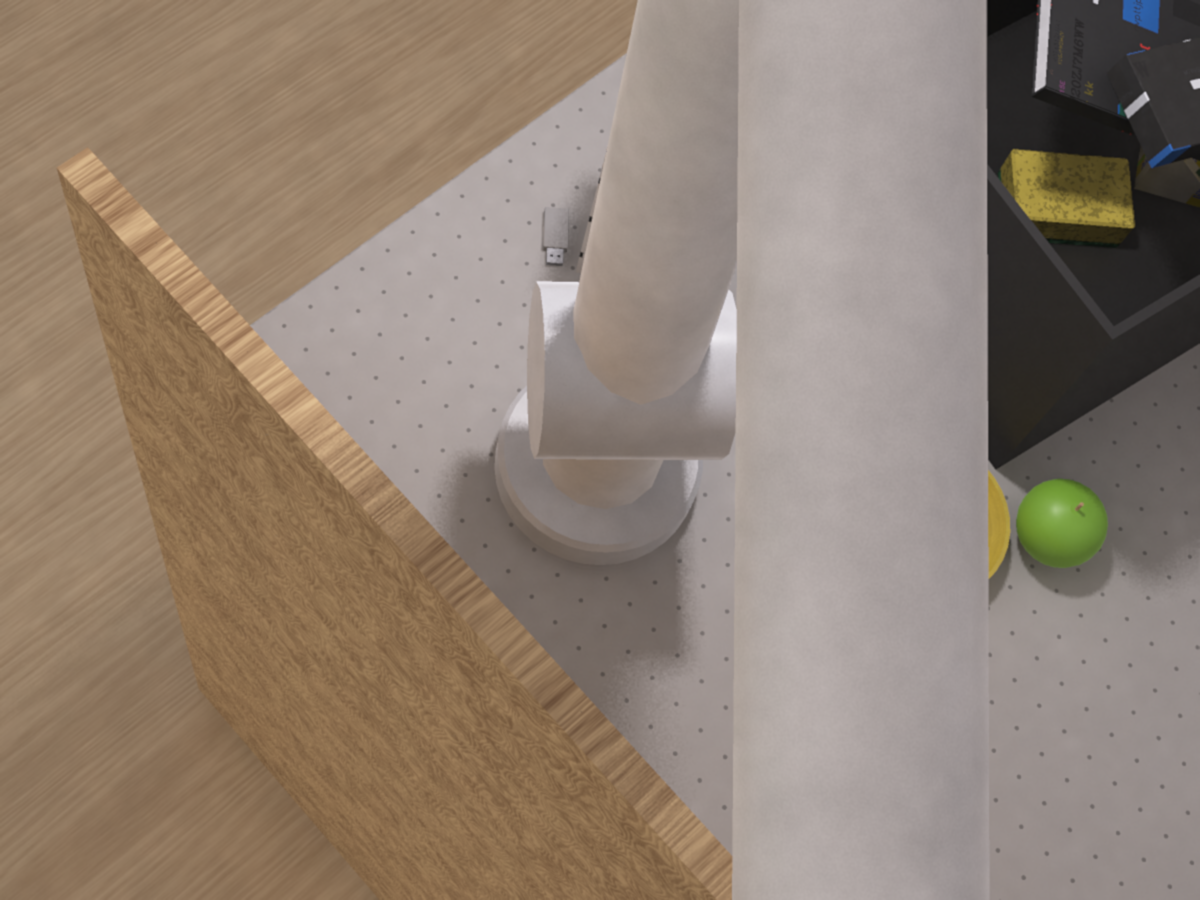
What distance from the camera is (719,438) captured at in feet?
3.67

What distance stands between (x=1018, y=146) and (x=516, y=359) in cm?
43.3

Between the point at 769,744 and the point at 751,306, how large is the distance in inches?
5.46

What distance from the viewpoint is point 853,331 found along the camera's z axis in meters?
0.58

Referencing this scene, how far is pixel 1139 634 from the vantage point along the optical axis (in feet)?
4.29

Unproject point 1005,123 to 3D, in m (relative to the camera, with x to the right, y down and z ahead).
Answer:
(0.313, -0.252, 1.447)

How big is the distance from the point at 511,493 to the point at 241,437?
24.6 cm

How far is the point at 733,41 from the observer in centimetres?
81.5

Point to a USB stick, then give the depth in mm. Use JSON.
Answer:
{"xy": [555, 234], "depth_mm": 1356}

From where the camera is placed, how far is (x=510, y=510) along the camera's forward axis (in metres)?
1.26

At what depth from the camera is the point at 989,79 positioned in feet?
4.79

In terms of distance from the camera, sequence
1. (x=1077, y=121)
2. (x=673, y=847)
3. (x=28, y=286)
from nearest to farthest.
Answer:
(x=673, y=847) → (x=1077, y=121) → (x=28, y=286)

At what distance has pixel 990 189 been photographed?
1.17 meters

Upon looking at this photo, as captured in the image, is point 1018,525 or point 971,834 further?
point 1018,525

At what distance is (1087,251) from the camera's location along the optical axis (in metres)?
1.41

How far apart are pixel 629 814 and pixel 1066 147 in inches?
29.75

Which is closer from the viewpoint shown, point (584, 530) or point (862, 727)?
point (862, 727)

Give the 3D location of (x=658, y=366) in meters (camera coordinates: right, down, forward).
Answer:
(0.033, -0.047, 1.061)
